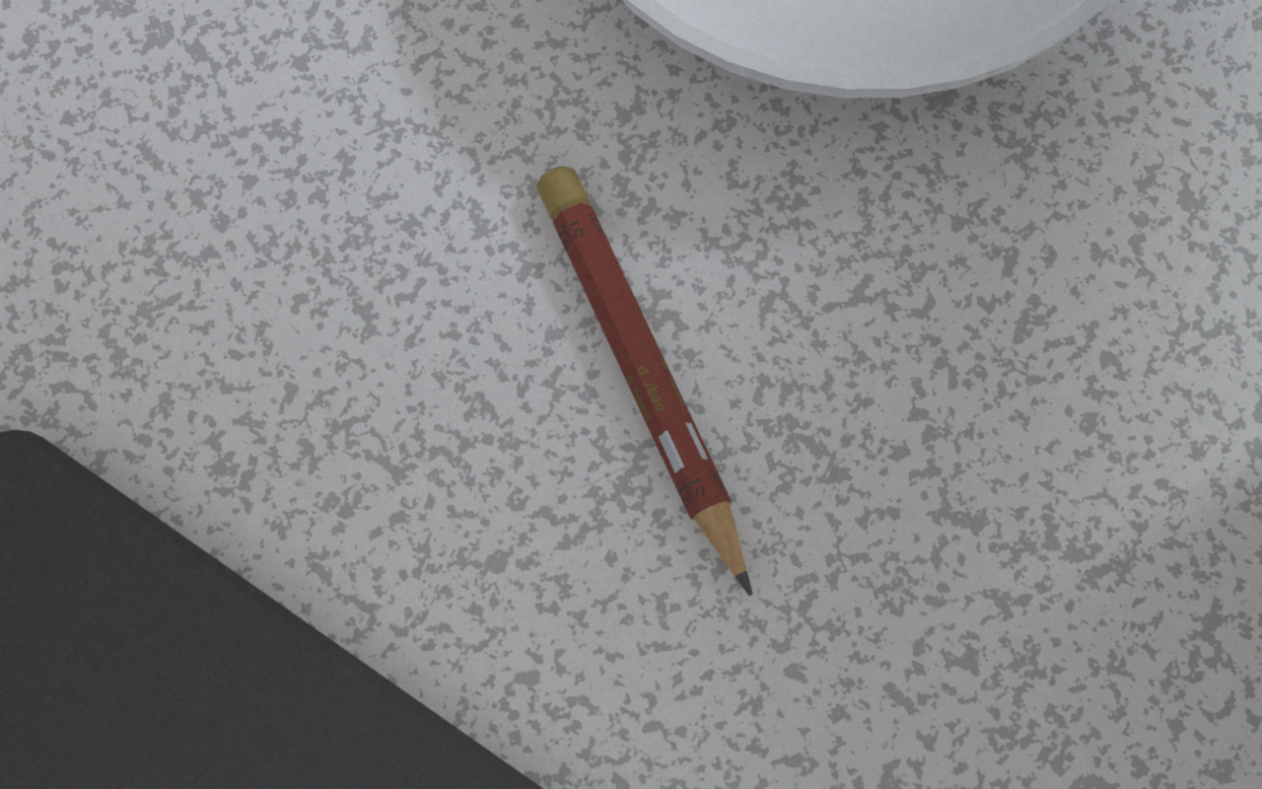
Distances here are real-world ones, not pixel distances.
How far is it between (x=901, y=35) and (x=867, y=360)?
0.063m

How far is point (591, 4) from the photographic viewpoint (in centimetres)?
31.4

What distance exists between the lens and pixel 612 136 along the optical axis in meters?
0.305

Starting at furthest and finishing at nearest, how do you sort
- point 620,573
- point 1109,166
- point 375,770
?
point 1109,166 > point 620,573 > point 375,770

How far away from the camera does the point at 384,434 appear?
0.288m

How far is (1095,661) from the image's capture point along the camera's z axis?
27.6 cm

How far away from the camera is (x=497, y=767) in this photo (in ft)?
0.853

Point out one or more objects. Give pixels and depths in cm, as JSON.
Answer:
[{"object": "pencil", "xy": [643, 365], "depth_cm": 28.4}]

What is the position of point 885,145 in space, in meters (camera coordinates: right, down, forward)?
(0.048, -0.047, 0.304)

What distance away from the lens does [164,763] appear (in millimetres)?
260

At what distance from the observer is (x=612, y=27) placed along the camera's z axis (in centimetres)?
31.2

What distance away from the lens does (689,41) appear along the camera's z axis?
276 mm

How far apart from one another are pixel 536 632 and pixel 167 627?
0.061 metres

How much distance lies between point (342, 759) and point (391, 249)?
9.4cm

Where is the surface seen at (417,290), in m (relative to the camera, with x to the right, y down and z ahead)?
(-0.039, -0.019, 0.296)

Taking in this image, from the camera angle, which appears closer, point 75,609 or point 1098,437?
point 75,609

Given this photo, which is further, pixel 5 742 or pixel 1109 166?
pixel 1109 166

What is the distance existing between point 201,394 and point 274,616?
0.048 metres
